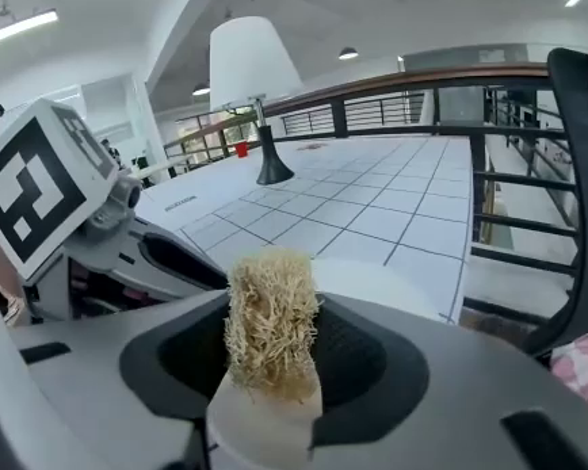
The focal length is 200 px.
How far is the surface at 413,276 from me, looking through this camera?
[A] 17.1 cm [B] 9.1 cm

A

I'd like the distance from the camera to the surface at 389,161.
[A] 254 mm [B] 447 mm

B

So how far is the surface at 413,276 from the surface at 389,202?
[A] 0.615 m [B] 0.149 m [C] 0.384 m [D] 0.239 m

B

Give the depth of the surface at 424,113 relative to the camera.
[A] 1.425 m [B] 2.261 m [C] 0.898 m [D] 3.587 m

D

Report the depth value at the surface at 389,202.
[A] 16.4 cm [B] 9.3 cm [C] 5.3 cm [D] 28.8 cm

D

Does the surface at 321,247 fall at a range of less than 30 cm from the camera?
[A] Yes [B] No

A

